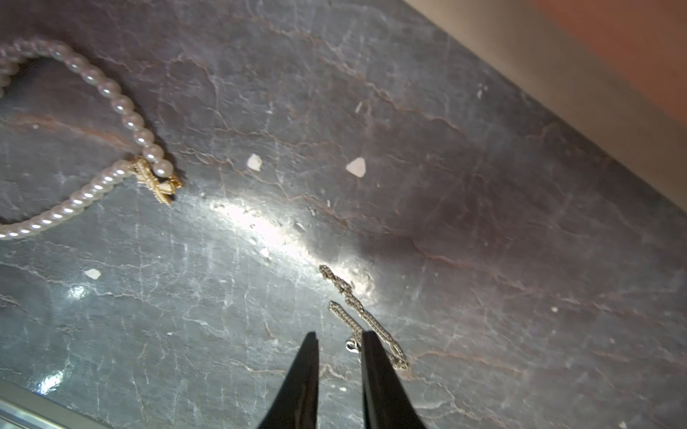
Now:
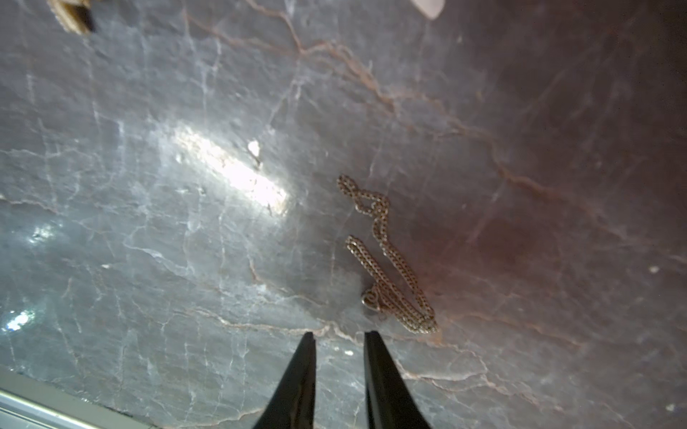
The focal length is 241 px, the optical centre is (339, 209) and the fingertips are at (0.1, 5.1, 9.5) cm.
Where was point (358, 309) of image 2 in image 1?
[344, 353]
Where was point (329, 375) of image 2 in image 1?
[330, 409]
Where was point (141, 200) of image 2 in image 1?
[195, 288]
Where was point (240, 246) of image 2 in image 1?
[259, 314]
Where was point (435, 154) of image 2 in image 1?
[377, 246]
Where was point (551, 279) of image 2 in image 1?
[480, 322]
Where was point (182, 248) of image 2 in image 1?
[220, 318]
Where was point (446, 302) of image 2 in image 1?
[408, 344]
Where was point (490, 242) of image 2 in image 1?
[428, 298]
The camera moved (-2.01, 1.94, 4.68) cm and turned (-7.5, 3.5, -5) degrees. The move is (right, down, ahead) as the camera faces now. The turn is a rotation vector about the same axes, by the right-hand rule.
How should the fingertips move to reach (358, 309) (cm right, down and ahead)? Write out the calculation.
Match in image 1: (344, 353)
Lens distortion: small
With the camera's turn undone = (344, 353) rotated by (7.5, -3.5, 5) degrees = (319, 313)
Shift in x = 319 − 358 = -39 px
Pixels from centre = 319 − 339 = -20 px
Depth = (focal length × move right − pixels from centre × move ahead) / shift = (241 × (-2.01) − (-20) × 4.68) / (-39) = (-484.41 − (-93.6)) / (-39) = -390.81 / (-39) = 10.0 cm
Right of the camera ≈ 0.8 cm
Down from the camera ≈ 3.9 cm
From the fingertips = (right, down, depth) − fingertips = (0.8, 3.9, 10.0) − (0.1, 5.1, 9.5) = (0.7, -1.2, 0.5) cm
Would closing now pinch that exact spot? maybe
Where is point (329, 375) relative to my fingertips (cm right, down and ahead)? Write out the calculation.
Match in image 1: (330, 409)
Lens distortion: small
With the camera's turn undone = (330, 409) rotated by (7.5, -3.5, 5) degrees = (302, 360)
Shift in x = 302 − 329 = -27 px
Pixels from centre = 302 − 339 = -37 px
Depth = (focal length × move right − pixels from centre × move ahead) / shift = (241 × (-2.01) − (-37) × 4.68) / (-27) = (-484.41 − (-173.16)) / (-27) = -311.25 / (-27) = 11.5 cm
Right of the camera ≈ -0.4 cm
Down from the camera ≈ 7.4 cm
From the fingertips = (right, down, depth) − fingertips = (-0.4, 7.4, 11.5) − (0.1, 5.1, 9.5) = (-0.5, 2.3, 2.0) cm
Would closing now pinch that exact spot? no
